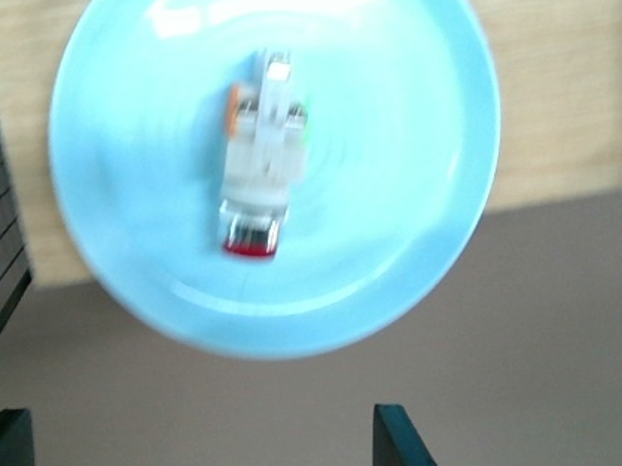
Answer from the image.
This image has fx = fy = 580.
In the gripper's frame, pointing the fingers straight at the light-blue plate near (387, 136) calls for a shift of 74 millimeters to the right and 83 millimeters up.
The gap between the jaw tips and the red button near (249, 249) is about 78 millimeters.
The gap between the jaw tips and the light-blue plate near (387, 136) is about 149 millimeters.
